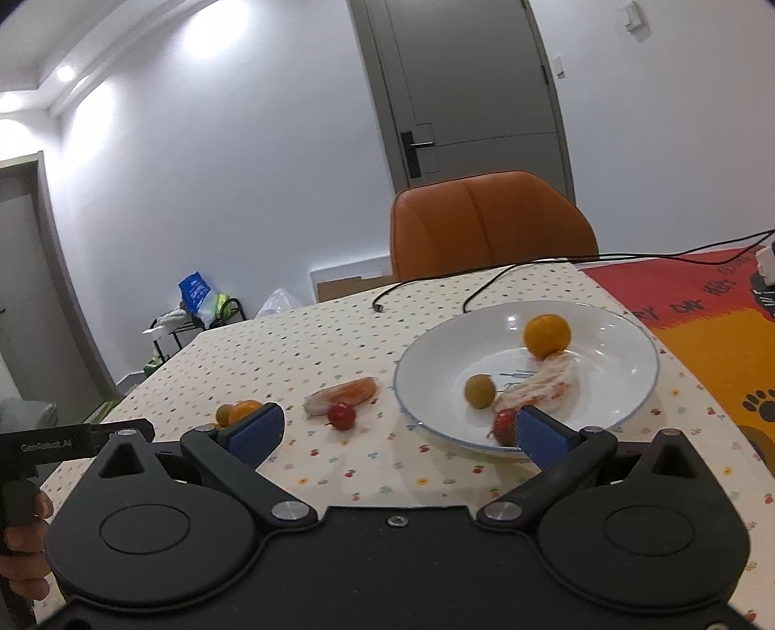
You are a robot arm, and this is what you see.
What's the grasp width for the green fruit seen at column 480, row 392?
roughly 2.4 centimeters
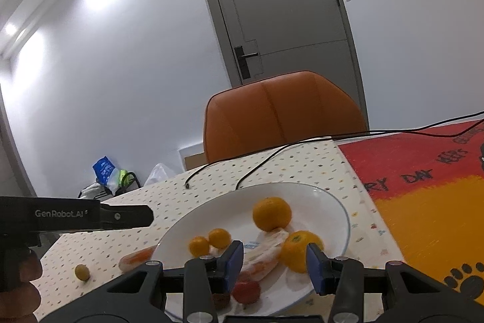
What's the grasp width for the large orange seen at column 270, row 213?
roughly 4.4 centimeters
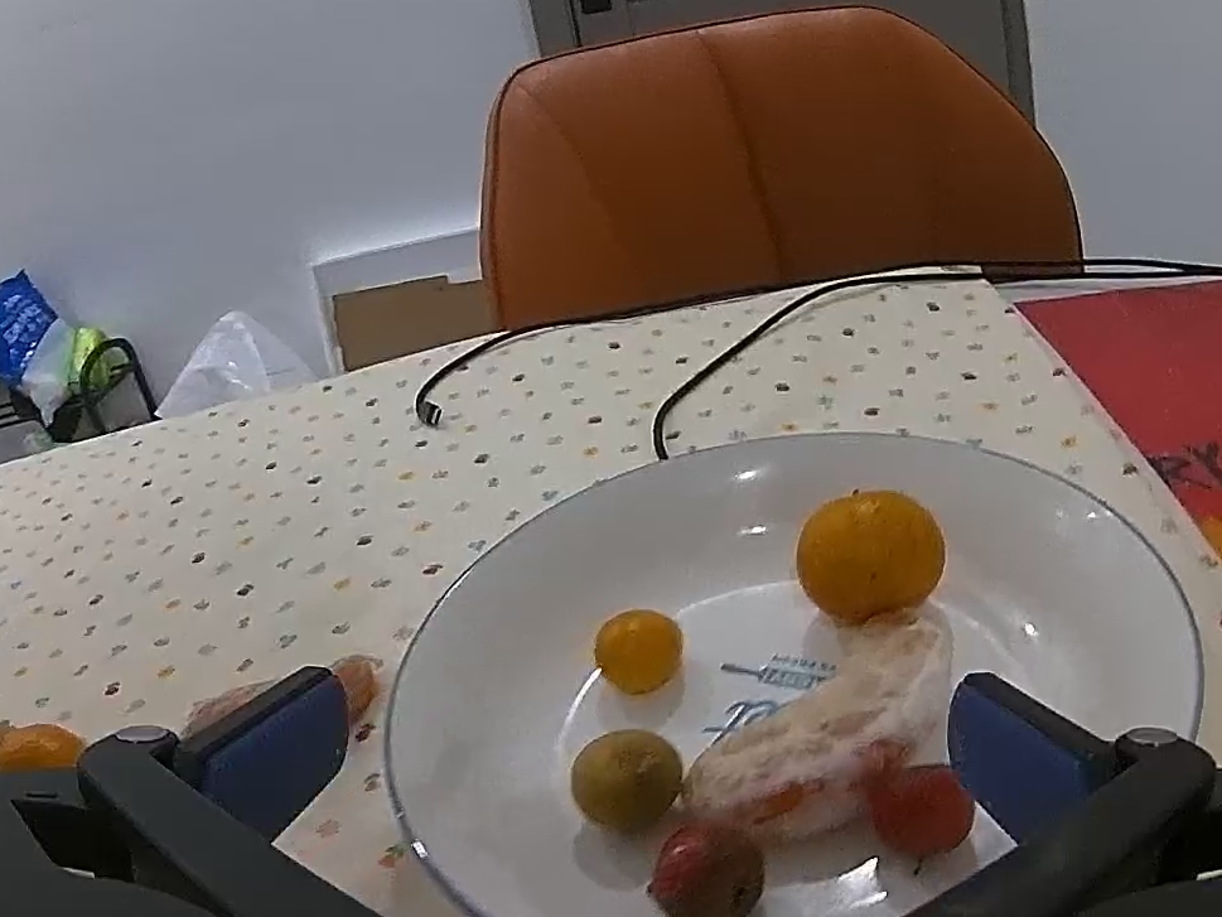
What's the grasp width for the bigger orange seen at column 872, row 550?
roughly 4.4 centimeters
